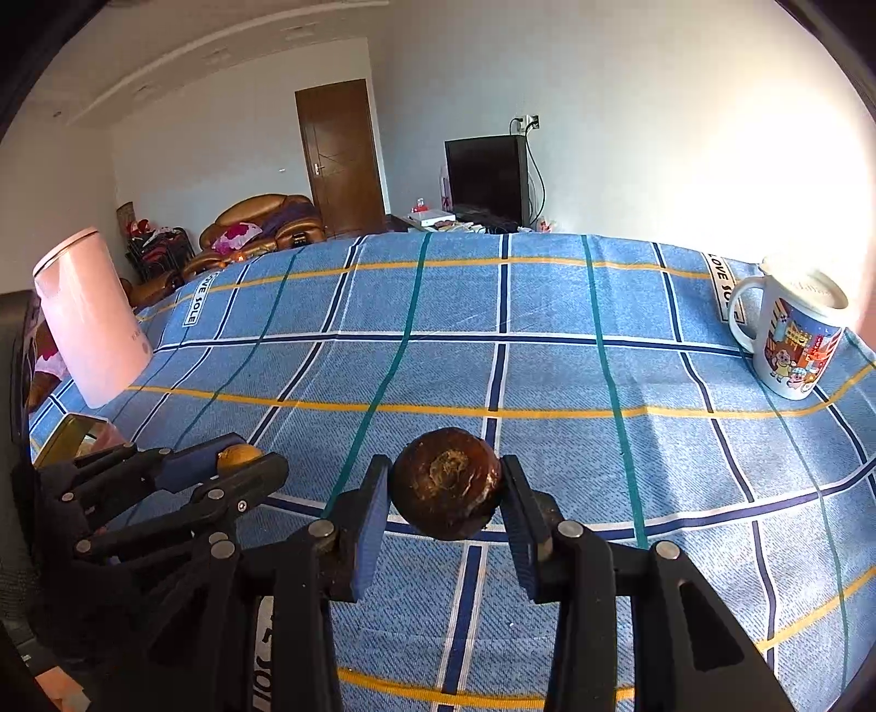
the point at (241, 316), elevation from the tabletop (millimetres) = 21
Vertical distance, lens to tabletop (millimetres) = 146
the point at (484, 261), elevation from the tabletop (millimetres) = 42
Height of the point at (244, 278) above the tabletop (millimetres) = 49
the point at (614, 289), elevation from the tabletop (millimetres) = 28
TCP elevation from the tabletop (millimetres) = 38
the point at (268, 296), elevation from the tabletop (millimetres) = 32
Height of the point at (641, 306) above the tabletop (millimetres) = 19
